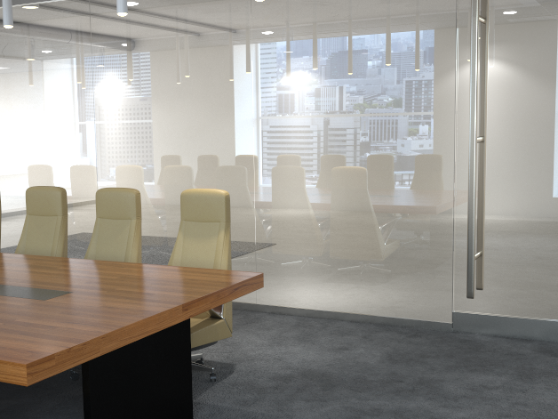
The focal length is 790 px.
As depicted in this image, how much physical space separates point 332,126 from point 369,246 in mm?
1189

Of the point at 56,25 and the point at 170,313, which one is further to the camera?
the point at 56,25

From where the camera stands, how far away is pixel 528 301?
6.98m

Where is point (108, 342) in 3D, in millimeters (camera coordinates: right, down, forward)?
(-844, 661, 3854)

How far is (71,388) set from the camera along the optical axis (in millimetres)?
5727

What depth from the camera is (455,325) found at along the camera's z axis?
725 cm

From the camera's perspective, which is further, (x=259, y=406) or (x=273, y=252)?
(x=273, y=252)

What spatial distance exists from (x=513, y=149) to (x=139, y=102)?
12.8 ft

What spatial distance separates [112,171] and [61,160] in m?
0.73

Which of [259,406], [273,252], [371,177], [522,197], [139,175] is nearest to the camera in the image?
[259,406]

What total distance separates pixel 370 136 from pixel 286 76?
1.03m

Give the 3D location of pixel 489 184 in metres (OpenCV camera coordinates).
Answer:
(1.83, -0.22, 7.02)

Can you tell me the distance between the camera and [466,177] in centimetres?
710

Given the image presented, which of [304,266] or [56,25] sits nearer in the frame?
[304,266]

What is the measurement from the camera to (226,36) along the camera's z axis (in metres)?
7.94

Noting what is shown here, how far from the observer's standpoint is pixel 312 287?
781 centimetres

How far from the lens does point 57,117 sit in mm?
8975

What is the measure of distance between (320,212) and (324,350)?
154 cm

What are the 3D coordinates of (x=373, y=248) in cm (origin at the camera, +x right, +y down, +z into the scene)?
(89, 37, 750)

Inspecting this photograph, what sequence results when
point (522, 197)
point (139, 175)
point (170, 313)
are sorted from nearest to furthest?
1. point (170, 313)
2. point (522, 197)
3. point (139, 175)

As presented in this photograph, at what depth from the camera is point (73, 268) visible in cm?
566

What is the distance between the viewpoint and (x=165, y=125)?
27.4 feet

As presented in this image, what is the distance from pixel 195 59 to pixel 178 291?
3890 mm
